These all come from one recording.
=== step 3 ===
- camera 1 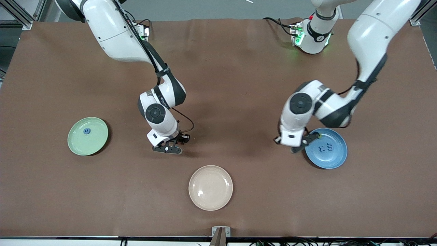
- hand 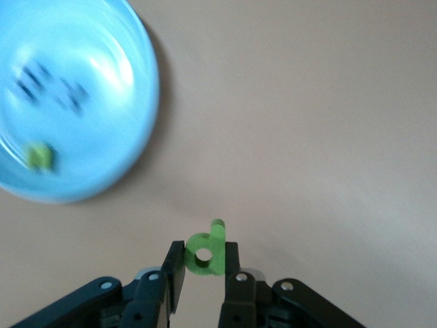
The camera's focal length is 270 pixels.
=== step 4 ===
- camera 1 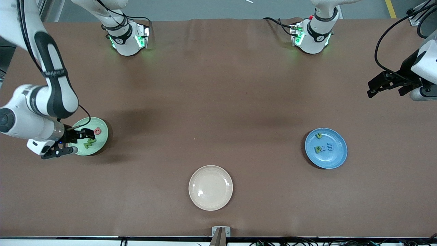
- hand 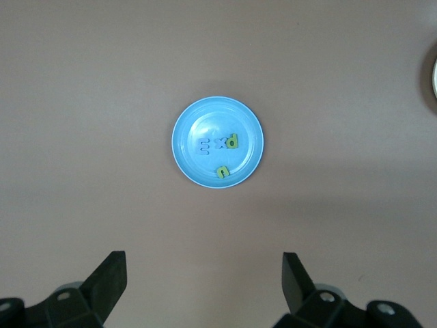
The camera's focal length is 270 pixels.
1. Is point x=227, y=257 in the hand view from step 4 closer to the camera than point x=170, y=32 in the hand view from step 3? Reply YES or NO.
NO
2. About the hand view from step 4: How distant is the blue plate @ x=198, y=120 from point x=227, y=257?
329 mm
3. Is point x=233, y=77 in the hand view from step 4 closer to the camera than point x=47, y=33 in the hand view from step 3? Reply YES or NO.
NO
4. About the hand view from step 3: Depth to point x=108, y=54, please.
233 mm
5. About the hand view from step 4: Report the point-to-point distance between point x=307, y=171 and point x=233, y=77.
268 mm
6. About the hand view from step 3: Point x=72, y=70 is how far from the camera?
239 mm
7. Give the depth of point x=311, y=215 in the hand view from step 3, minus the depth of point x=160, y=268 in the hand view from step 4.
-404 mm
